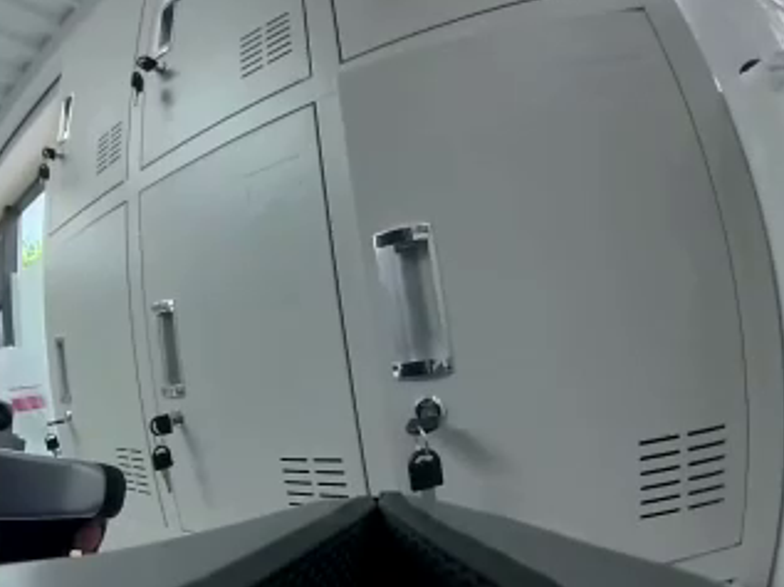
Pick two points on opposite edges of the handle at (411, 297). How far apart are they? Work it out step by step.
Real span ≈ 10.6 cm
Edge pixels: (401, 225), (424, 377)
Span in the image = √((424 - 401)² + (377 - 225)²) = 154 px
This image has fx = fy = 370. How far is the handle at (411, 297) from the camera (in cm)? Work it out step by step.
Distance from the camera = focal length × real span / span in the image = 370 × 10.6 / 154 = 25.5 cm
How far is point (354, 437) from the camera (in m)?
0.288
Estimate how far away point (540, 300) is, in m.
0.230
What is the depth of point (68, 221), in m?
0.475
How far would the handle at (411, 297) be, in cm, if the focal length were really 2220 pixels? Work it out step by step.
Distance from the camera = focal length × real span / span in the image = 2220 × 10.6 / 154 = 152.8 cm
